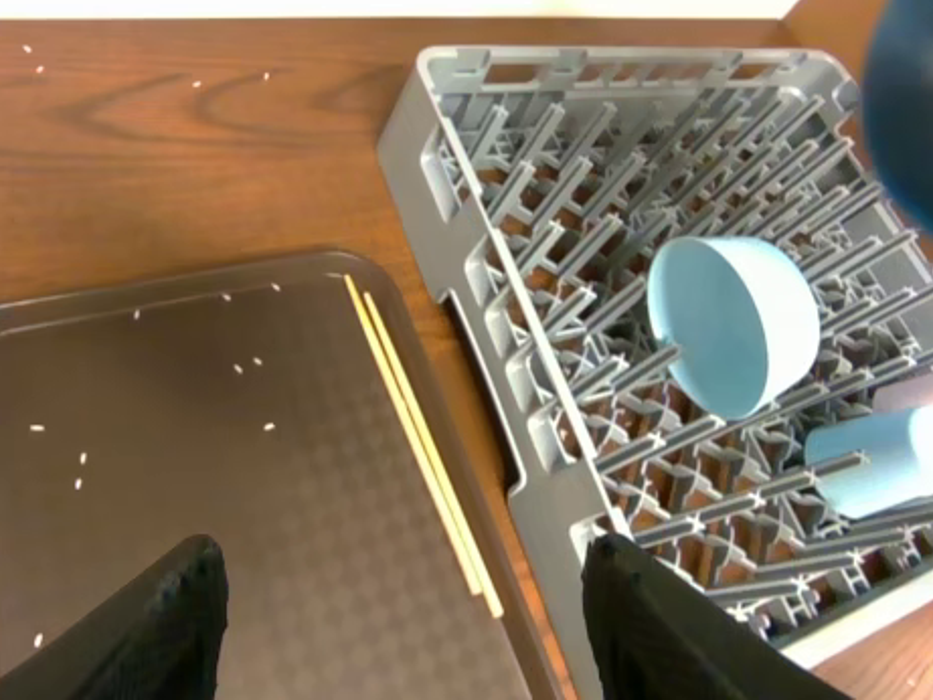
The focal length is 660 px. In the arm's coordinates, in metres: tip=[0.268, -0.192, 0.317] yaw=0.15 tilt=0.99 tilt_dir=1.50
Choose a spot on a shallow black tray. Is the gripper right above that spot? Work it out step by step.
Shallow black tray: pixel (359, 620)
Where the gripper would land: (222, 656)
Offset right in the picture ~ 0.077 m
Offset up in the picture ~ 0.022 m
Picture right, in the arm's axes = (cos(yaw), sin(yaw)) = (cos(0.15), sin(0.15)) = (0.989, 0.149)
Picture up, in the arm's axes = (-sin(yaw), cos(yaw)) = (-0.149, 0.989)
Move = offset right * picture right + offset up * picture up = 0.077 * (0.989, 0.149) + 0.022 * (-0.149, 0.989) = (0.073, 0.033) m
Target = tip + move = (0.268, -0.192) + (0.073, 0.033) = (0.341, -0.159) m
Distance to move = sqrt(0.073**2 + 0.033**2) = 0.080 m
Lined up (within 0.02 m)? 0.080 >= 0.02, so no
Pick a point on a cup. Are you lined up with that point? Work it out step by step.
Cup: pixel (729, 296)
Where the gripper would land: (222, 656)
Offset right in the picture ~ 0.247 m
Offset up in the picture ~ 0.188 m
Picture right, in the arm's axes = (cos(yaw), sin(yaw)) = (cos(0.15), sin(0.15)) = (0.989, 0.149)
Picture up, in the arm's axes = (-sin(yaw), cos(yaw)) = (-0.149, 0.989)
Move = offset right * picture right + offset up * picture up = 0.247 * (0.989, 0.149) + 0.188 * (-0.149, 0.989) = (0.216, 0.223) m
Target = tip + move = (0.268, -0.192) + (0.216, 0.223) = (0.484, 0.031) m
Distance to move = sqrt(0.216**2 + 0.223**2) = 0.310 m
Lined up (within 0.02 m)? 0.310 >= 0.02, so no
